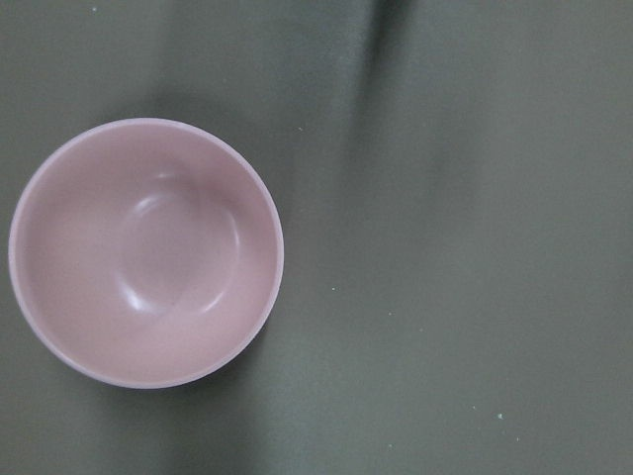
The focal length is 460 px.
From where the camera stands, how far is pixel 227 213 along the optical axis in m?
0.277

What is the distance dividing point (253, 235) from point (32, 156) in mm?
146

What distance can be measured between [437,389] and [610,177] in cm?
17.6

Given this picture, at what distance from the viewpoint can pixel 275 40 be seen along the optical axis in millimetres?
281

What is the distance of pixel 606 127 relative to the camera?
29.2 cm

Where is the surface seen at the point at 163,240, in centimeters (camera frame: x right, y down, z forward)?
(-9.4, 0.3, 28.0)

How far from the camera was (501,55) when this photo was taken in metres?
0.288

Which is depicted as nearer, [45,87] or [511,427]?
[45,87]

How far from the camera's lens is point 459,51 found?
0.286 meters

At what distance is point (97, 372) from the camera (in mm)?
231

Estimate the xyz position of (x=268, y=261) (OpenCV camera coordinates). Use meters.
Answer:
(-0.027, 0.014, 0.250)

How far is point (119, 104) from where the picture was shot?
279 mm

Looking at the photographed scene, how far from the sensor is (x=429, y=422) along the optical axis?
29.4 centimetres

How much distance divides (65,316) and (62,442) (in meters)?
0.098

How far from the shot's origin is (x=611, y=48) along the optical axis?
11.44 inches

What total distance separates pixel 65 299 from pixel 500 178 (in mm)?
267

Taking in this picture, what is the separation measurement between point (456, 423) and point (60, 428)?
0.818ft

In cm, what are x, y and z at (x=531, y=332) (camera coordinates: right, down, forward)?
(13.8, 6.2, 29.5)

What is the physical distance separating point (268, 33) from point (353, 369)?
21.6cm
